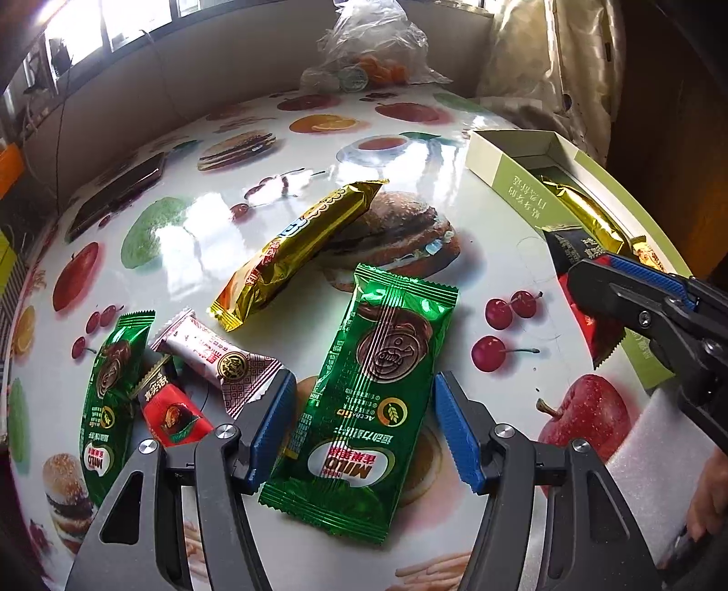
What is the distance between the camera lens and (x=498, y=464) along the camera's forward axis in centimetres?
6.4

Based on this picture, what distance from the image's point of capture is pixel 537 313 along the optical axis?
0.472 feet

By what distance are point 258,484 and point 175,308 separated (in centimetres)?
13.0

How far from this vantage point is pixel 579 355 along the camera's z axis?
0.423 ft

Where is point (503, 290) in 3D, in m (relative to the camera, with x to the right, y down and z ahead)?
(0.085, -0.009, 0.152)

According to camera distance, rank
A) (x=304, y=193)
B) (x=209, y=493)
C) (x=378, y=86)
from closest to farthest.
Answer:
(x=209, y=493), (x=304, y=193), (x=378, y=86)

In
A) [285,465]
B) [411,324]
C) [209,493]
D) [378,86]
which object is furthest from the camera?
[378,86]

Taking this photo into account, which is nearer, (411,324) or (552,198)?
(411,324)

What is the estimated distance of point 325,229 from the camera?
156 mm

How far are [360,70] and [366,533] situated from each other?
531mm

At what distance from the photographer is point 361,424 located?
10.3 cm

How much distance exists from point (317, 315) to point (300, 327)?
1.1 centimetres

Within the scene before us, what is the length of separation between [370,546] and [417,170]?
259mm

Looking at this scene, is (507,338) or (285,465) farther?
(507,338)

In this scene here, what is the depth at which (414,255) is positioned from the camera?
6.52 inches

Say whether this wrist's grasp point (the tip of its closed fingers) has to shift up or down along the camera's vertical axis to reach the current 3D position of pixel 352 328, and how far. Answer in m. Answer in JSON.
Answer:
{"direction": "up", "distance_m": 0.025}

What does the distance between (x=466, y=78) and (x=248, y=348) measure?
0.787m

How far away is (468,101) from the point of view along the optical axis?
346 millimetres

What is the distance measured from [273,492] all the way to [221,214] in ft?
0.633

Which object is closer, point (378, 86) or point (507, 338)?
point (507, 338)

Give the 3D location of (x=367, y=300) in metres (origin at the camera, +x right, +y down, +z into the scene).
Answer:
(0.002, -0.002, 0.131)

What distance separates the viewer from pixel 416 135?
25.6cm

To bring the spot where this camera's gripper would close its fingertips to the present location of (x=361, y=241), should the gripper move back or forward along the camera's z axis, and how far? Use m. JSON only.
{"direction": "forward", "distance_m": 0.041}

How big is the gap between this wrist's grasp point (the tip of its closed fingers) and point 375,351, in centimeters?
2.1

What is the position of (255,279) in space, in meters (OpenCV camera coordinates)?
(-0.052, -0.012, 0.129)

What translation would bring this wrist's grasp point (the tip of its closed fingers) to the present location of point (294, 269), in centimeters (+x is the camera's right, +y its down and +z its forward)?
(-3.6, -5.4, 1.6)

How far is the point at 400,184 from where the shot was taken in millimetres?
205
